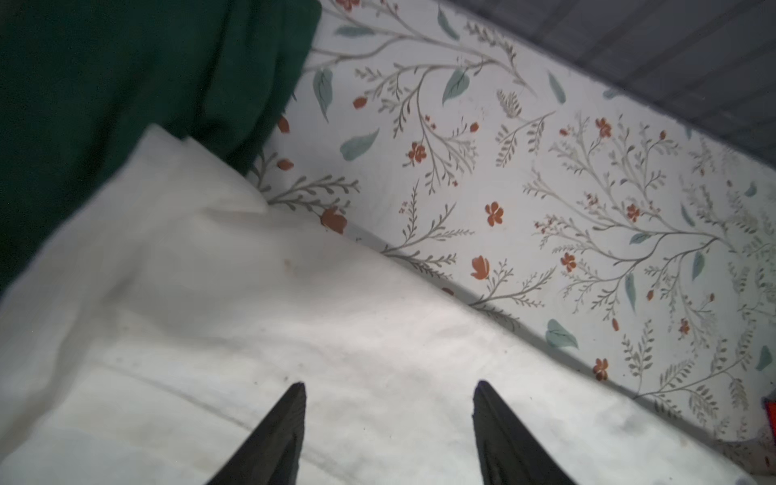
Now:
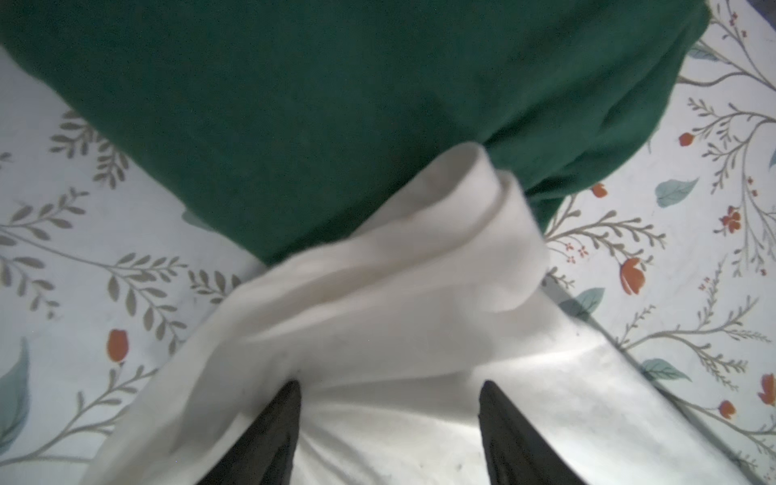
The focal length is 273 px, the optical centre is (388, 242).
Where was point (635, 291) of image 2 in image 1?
[340, 232]
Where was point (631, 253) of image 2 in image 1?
[328, 204]
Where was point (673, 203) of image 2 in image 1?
[359, 155]
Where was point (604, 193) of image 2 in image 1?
[290, 165]
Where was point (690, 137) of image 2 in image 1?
[364, 99]
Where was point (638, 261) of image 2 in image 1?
[336, 208]
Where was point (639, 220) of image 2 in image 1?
[330, 176]
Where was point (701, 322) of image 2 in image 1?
[407, 237]
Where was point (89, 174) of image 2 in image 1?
out of view
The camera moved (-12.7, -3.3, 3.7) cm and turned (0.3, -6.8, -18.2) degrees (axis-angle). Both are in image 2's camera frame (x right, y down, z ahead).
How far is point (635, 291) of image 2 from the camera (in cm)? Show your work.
In image 1: (340, 232)
Lens distortion: small
Corrected for the turn = (340, 232) rotated by (-0.3, 6.8, 18.2) degrees = (378, 224)
Parallax in x = 378 - 635 = -257 px
Pixels from centre = 378 - 388 = -10 px
Depth = (focal length * move right - pixels from centre * move ahead) / parallax = (273 * (-12.7) - (-10) * 3.7) / (-257) = (-3467.1 - (-37)) / (-257) = -3430.1 / (-257) = 13.3 cm
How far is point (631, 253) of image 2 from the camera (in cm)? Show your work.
In image 1: (328, 204)
Lens distortion: small
Corrected for the turn = (328, 204) rotated by (-0.3, 6.8, 18.2) degrees = (375, 195)
Parallax in x = 375 - 631 = -256 px
Pixels from centre = 375 - 388 = -13 px
Depth = (focal length * move right - pixels from centre * move ahead) / parallax = (273 * (-12.7) - (-13) * 3.7) / (-256) = (-3467.1 - (-48.1)) / (-256) = -3419 / (-256) = 13.4 cm
